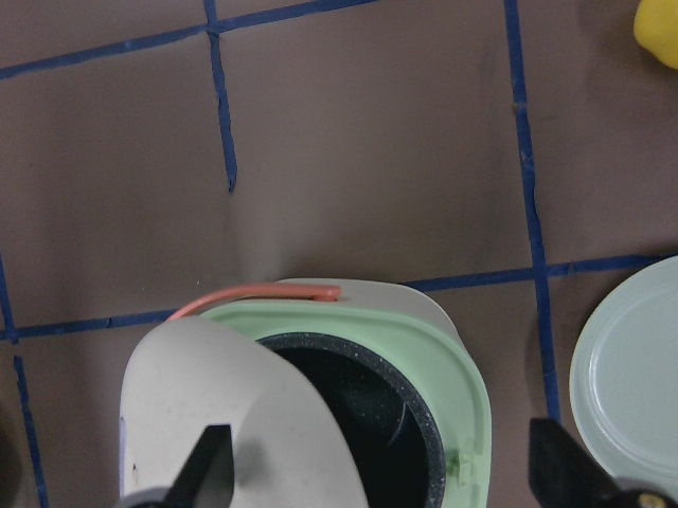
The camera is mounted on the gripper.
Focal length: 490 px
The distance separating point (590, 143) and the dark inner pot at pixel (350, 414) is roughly 28.3 cm.
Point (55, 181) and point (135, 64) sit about 13.1 cm from each other.
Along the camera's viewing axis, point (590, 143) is 38.5 cm out.
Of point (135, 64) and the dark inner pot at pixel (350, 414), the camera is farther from point (135, 64).
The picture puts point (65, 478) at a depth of 47.3 cm.
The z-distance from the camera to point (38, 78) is 44.5 cm.
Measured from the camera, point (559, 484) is 12.7 cm away.
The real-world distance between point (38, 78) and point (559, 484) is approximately 51.1 cm.
